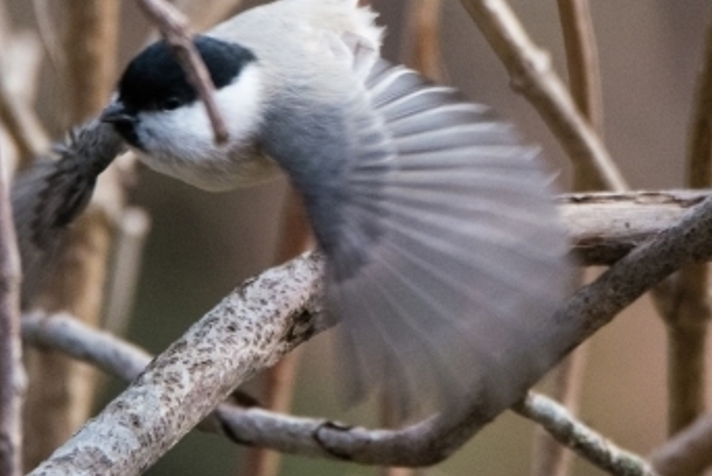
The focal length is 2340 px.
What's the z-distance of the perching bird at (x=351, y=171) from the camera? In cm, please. 55.5
